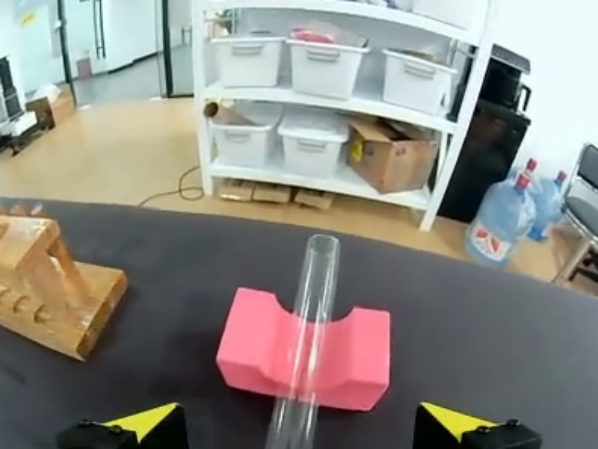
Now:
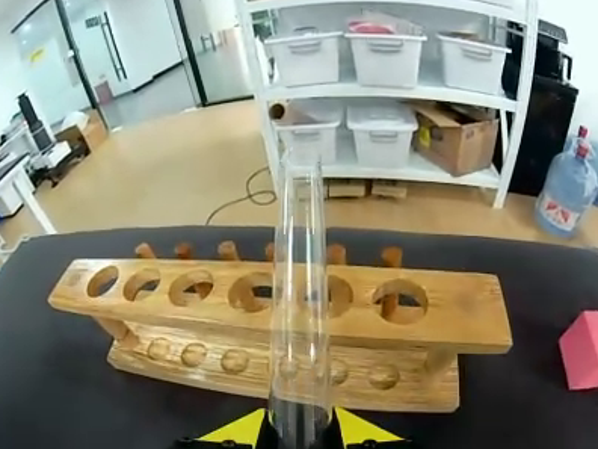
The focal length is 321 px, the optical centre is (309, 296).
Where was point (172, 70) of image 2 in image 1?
[152, 57]
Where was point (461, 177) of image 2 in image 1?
[388, 195]
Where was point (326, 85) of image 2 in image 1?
[264, 89]
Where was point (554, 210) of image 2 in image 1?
[484, 238]
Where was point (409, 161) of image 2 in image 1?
[337, 172]
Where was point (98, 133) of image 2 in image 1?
[66, 109]
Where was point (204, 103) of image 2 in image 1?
[169, 94]
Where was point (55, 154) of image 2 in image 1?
[21, 123]
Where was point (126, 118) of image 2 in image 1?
[96, 97]
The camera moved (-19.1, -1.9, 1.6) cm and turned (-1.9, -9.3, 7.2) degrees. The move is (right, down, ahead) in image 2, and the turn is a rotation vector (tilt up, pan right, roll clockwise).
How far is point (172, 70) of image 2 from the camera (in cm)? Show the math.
Same point in image 1: (152, 57)
Lens distortion: too large to triangulate
Estimated depth ≈ 341.2 cm
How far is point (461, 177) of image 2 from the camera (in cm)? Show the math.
Same point in image 1: (388, 195)
Lens distortion: too large to triangulate
Estimated depth ≈ 132.0 cm
